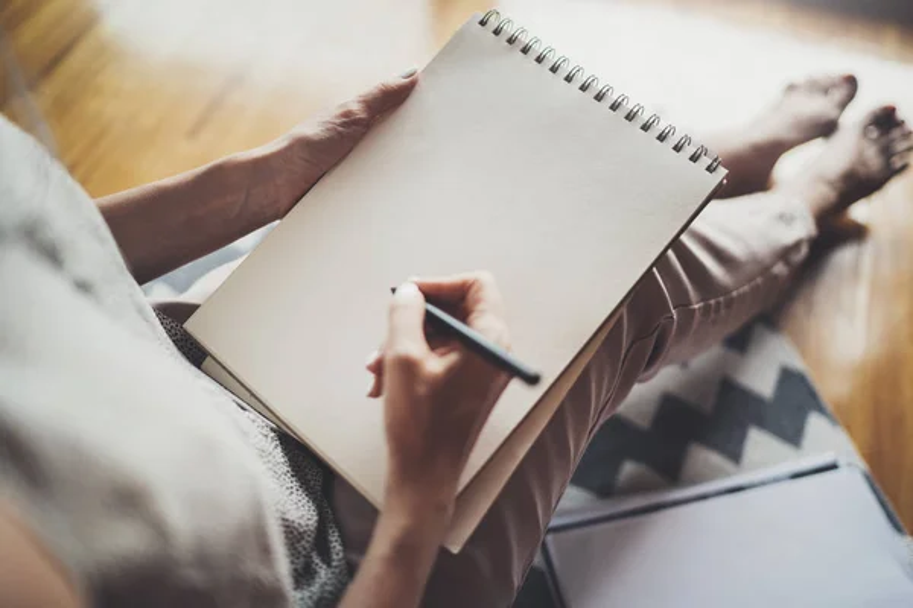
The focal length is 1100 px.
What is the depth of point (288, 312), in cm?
66.4
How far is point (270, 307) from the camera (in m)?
0.666
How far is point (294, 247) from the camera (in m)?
0.682
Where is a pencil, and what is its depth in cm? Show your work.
Pixel: (480, 344)
Endpoints: (390, 288), (537, 382)
Size in the image = √((537 − 390)² + (382 − 288)²) = 174 px
True size ≈ 9.0 cm
Distance from the camera = focal length × true size ÷ size in the image = 1100 × 9.0 ÷ 174 = 56.9 cm
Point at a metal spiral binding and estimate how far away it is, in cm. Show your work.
Pixel: (592, 84)
Endpoints: (483, 17), (717, 166)
Size in the image = √((717 − 483)² + (166 − 17)²) = 277 px
True size ≈ 17.8 cm
Distance from the camera = focal length × true size ÷ size in the image = 1100 × 17.8 ÷ 277 = 70.7 cm
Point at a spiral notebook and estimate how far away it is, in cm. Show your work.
Pixel: (452, 213)
Endpoints: (251, 405), (639, 108)
Size in the image = √((639 − 251)² + (405 − 108)²) = 489 px
True size ≈ 29.7 cm
Distance from the camera = focal length × true size ÷ size in the image = 1100 × 29.7 ÷ 489 = 66.8 cm
